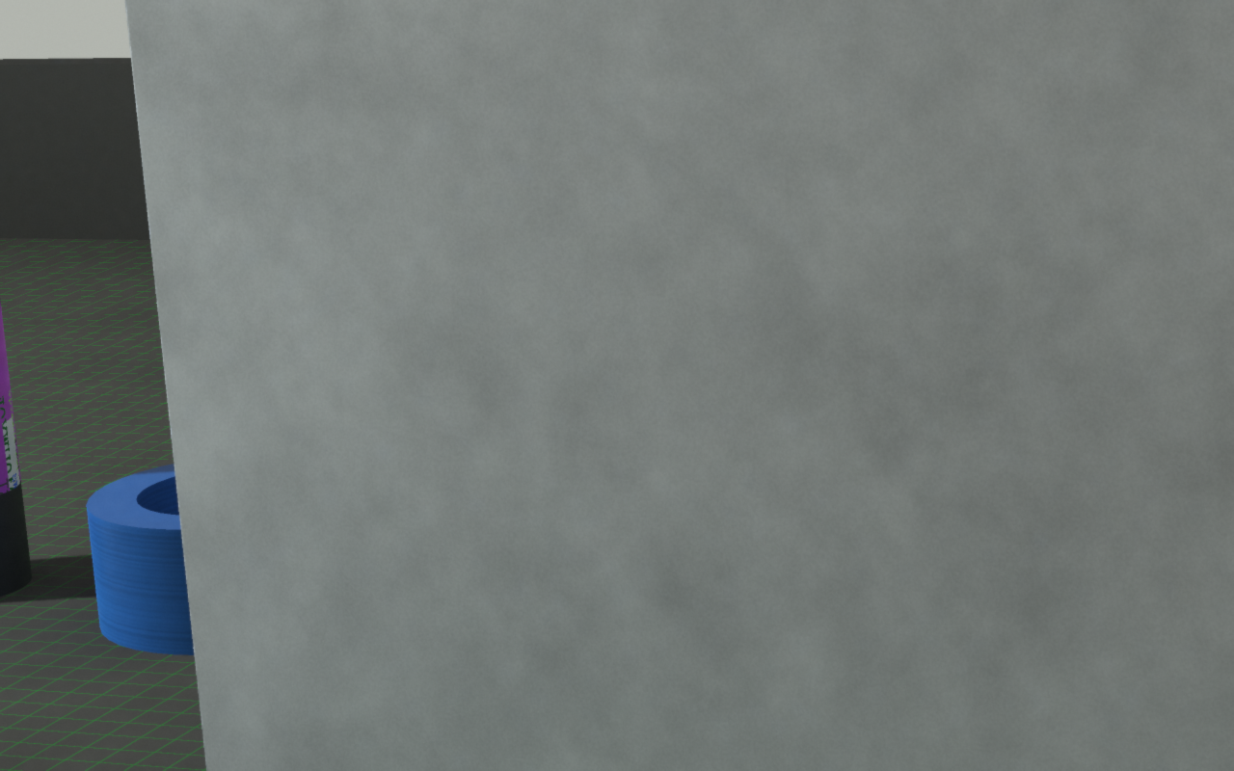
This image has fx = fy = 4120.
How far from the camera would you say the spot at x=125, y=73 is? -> ~232.1 cm
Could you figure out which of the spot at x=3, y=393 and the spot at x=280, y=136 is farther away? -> The spot at x=3, y=393
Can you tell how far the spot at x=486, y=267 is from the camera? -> ~116.8 cm
